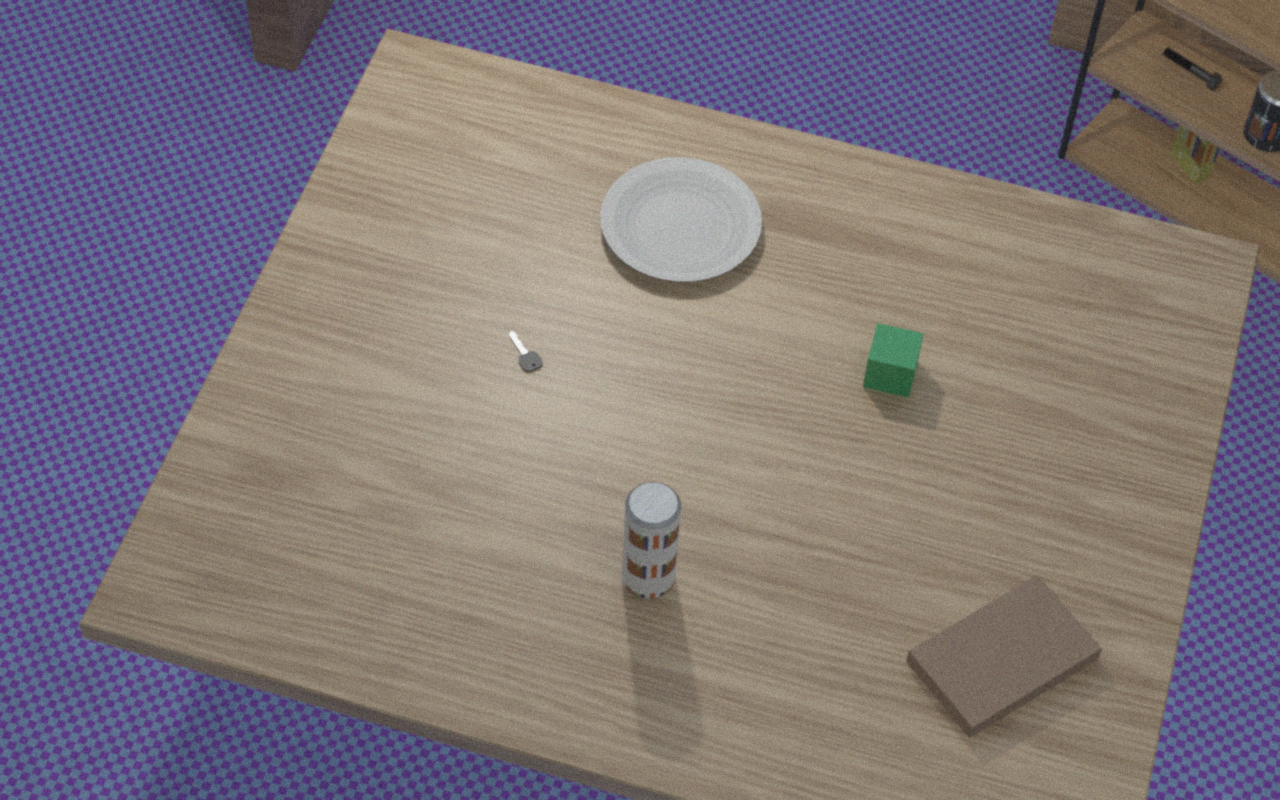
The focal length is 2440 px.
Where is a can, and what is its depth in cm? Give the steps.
Pixel: (651, 539)
Endpoints: (623, 539), (678, 541)
Apparent size = √((678 − 623)² + (541 − 539)²) = 55 px
True size ≈ 5.2 cm
Distance = focal length × true size ÷ apparent size = 2440 × 5.2 ÷ 55 = 230.7 cm
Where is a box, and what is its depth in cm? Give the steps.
Pixel: (1003, 655)
Endpoints: (977, 611), (1031, 699)
Apparent size = √((1031 − 977)² + (699 − 611)²) = 103 px
True size ≈ 10.3 cm
Distance = focal length × true size ÷ apparent size = 2440 × 10.3 ÷ 103 = 244.0 cm
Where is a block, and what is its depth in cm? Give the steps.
Pixel: (893, 360)
Endpoints: (885, 392), (900, 328)
Apparent size = √((900 − 885)² + (392 − 328)²) = 66 px
True size ≈ 6.8 cm
Distance = focal length × true size ÷ apparent size = 2440 × 6.8 ÷ 66 = 251.4 cm
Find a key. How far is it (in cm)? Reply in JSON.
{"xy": [527, 356], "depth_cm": 255.2}
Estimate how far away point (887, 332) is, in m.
2.526
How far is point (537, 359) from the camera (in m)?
2.550
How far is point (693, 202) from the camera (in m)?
2.681
